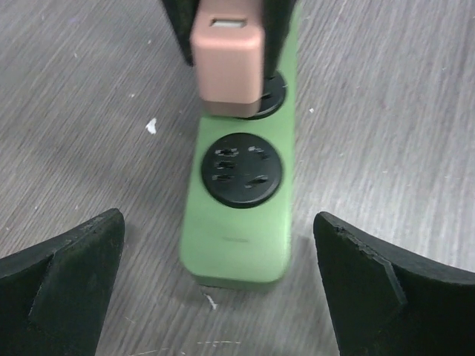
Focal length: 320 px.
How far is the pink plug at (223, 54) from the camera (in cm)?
11.7
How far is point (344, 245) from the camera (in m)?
0.111
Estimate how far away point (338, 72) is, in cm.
20.2
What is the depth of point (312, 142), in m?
0.184
